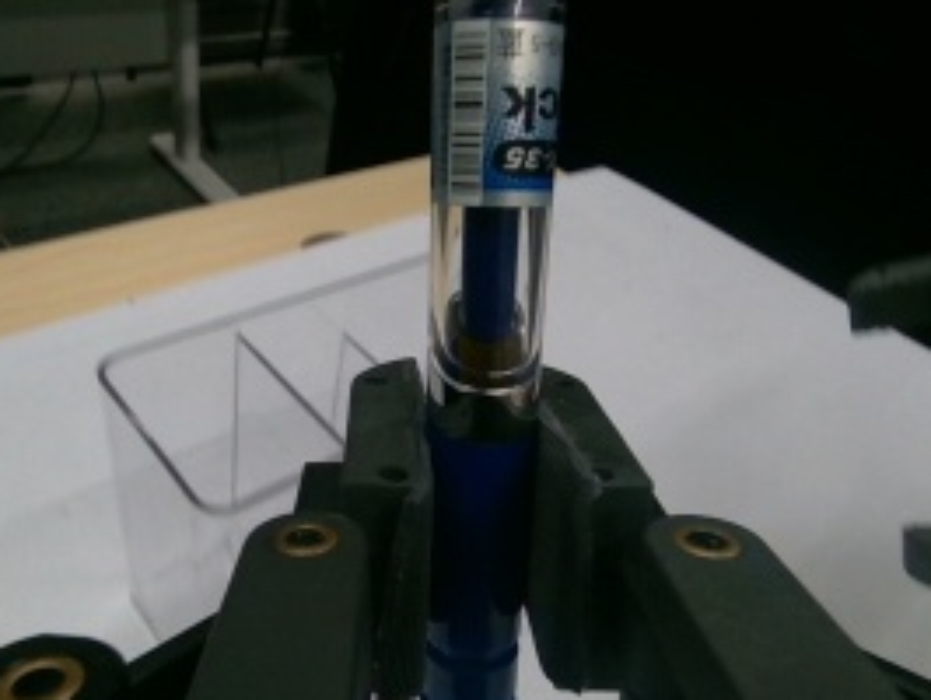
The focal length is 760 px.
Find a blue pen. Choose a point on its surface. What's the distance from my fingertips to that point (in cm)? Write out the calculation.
Where the fingertips would meet: pixel (477, 433), depth ≈ 11.2 cm
Blue pen: pixel (498, 36), depth ≈ 8.3 cm
Ahead = object depth - fingertip depth = 8.3 - 11.2 = -2.9 cm
Right of the fingertips ≈ 0.0 cm
Down from the fingertips ≈ -4.4 cm
Total distance = sqrt(ahead^2 + right^2 + down^2) = sqrt((-2.9)^2 + 0.0^2 + (-4.4)^2) = 5.3 cm
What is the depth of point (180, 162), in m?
1.719
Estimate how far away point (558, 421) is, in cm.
9.6
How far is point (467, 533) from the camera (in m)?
0.096
